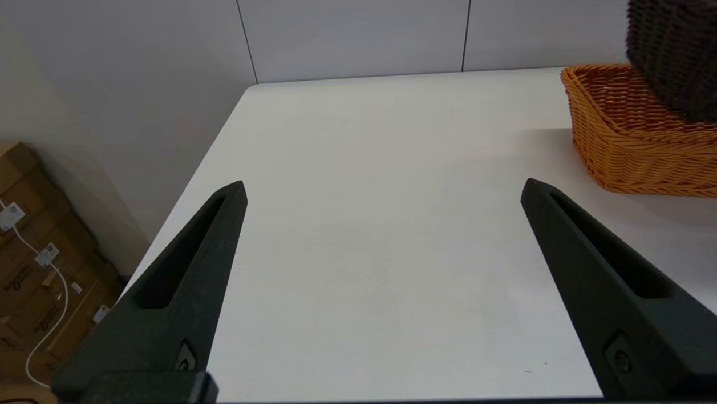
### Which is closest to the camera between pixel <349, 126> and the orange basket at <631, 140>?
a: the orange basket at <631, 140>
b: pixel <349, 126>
a: the orange basket at <631, 140>

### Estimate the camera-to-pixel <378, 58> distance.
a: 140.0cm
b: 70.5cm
b: 70.5cm

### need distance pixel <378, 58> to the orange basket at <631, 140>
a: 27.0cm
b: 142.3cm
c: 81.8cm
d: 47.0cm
d: 47.0cm

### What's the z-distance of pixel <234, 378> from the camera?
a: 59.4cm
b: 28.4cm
b: 28.4cm

